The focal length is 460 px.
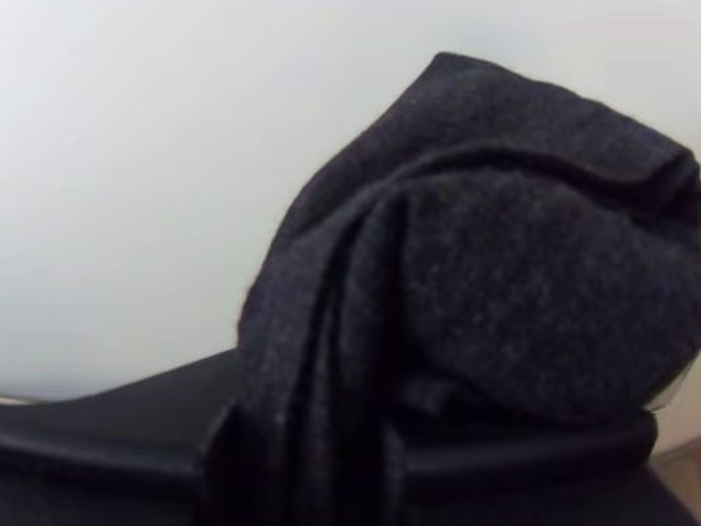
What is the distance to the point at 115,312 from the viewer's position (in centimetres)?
50.6

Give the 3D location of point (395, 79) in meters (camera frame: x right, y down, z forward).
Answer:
(0.035, -0.134, 0.319)

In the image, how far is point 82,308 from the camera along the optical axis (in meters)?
0.51

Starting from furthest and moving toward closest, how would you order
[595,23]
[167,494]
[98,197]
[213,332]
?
[213,332]
[98,197]
[595,23]
[167,494]

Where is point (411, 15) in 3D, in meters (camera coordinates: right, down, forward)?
(0.046, -0.171, 0.286)

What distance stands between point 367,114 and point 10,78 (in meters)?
0.32

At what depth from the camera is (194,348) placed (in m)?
0.55

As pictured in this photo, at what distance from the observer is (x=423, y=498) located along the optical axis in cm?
4.3

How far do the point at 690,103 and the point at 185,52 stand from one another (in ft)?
1.46

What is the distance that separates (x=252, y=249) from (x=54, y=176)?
212 mm

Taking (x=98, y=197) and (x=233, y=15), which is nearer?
(x=233, y=15)

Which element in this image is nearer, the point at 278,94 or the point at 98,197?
the point at 278,94

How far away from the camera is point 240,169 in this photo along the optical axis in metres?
0.37

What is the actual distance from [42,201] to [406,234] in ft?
1.52

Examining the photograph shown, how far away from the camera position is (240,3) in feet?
0.91

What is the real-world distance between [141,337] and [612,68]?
1.939 ft

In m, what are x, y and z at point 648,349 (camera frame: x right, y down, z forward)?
(0.041, 0.013, 0.053)

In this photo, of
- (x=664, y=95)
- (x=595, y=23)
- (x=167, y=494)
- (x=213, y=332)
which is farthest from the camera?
(x=213, y=332)

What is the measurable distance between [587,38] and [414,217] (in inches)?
13.15

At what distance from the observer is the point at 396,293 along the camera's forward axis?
0.202ft

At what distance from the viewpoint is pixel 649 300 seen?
53mm

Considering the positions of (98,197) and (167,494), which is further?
(98,197)

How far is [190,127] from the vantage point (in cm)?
34.4
